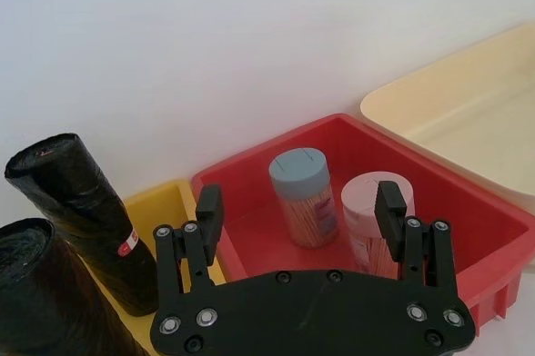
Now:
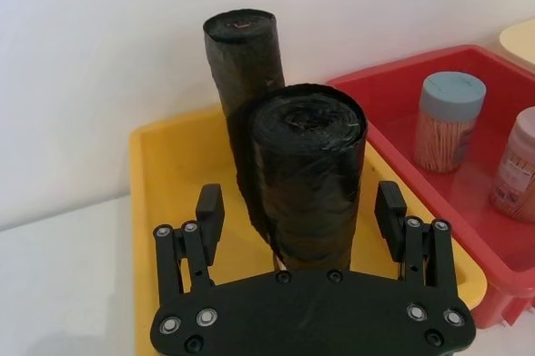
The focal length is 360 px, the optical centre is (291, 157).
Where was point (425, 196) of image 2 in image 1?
hidden
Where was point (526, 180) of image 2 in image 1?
[364, 251]
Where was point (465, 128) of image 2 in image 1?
[316, 203]
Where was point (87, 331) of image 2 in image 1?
out of view
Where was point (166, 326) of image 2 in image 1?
on the gripper
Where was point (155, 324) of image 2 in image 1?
on the gripper
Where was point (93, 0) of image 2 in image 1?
out of view
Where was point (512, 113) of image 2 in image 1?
hidden
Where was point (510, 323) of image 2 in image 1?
out of view
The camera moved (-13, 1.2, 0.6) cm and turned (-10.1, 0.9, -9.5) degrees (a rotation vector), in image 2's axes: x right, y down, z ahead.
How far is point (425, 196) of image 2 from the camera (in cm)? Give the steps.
In image 1: hidden, so can't triangulate
Depth by eye ≈ 22.2 cm
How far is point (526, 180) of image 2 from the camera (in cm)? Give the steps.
In image 1: (364, 251)
Lens distortion: small
Without the rotation = (364, 251) rotated by (10.1, -0.9, 9.5) degrees = (345, 195)
Parallax in x = 345 - 526 = -181 px
Pixels from centre = 345 - 291 = 54 px
Depth = (focal length × move right - pixels from centre × move ahead) / parallax = (360 × (-13) - 54 × 0.6) / (-181) = (-4680 - 32.4) / (-181) = -4712.4 / (-181) = 26.0 cm
